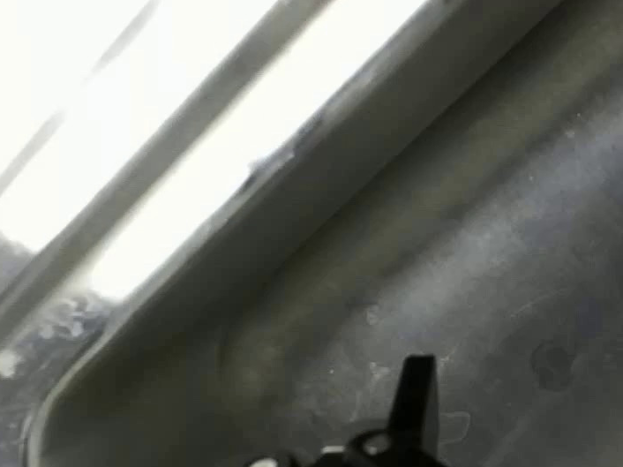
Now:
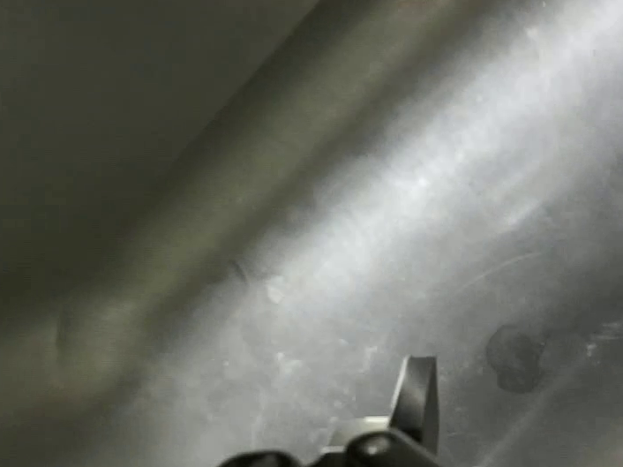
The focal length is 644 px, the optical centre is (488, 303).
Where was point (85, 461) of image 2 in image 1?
[235, 445]
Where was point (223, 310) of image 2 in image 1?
[332, 330]
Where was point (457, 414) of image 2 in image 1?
[507, 407]
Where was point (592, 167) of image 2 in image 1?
[611, 227]
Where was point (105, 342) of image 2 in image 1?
[247, 355]
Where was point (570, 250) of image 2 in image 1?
[594, 285]
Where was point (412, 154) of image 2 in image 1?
[481, 217]
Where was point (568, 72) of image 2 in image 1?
[595, 162]
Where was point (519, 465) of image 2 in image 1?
[553, 445]
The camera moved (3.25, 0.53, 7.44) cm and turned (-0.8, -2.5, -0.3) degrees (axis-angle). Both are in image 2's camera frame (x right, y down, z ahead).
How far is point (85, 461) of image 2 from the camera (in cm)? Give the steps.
In image 1: (235, 445)
Lens distortion: small
Corrected for the turn = (235, 445) rotated by (0.8, 2.5, 0.3) degrees = (267, 432)
Parallax in x = 267 - 85 = 182 px
Pixels from centre = 267 - 488 = -221 px
Depth = (focal length × move right - pixels from centre × move ahead) / parallax = (644 × 3.25 - (-221) × 7.44) / 182 = (2093 - (-1644.24)) / 182 = 3737.24 / 182 = 20.5 cm
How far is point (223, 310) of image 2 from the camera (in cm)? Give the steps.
In image 1: (332, 330)
Lens distortion: small
Corrected for the turn = (332, 330) rotated by (0.8, 2.5, 0.3) degrees = (361, 320)
Parallax in x = 361 - 223 = 138 px
Pixels from centre = 361 - 488 = -127 px
Depth = (focal length × move right - pixels from centre × move ahead) / parallax = (644 × 3.25 - (-127) × 7.44) / 138 = (2093 - (-944.88)) / 138 = 3037.88 / 138 = 22.0 cm
